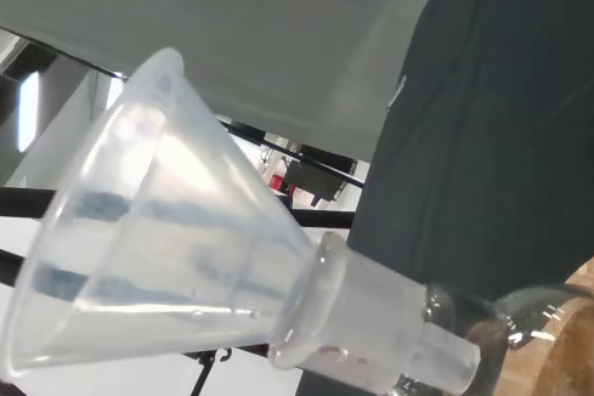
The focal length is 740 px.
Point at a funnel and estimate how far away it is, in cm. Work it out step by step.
Position in the image: (165, 250)
Edges: (56, 197), (283, 314)
Size in the image = √((283 - 56)² + (314 - 197)²) = 255 px
True size ≈ 4.2 cm
Distance = focal length · true size / size in the image = 740 · 4.2 / 255 = 12.2 cm
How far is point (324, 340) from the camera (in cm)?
12.9
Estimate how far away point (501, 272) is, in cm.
30.0
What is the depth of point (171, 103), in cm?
12.2
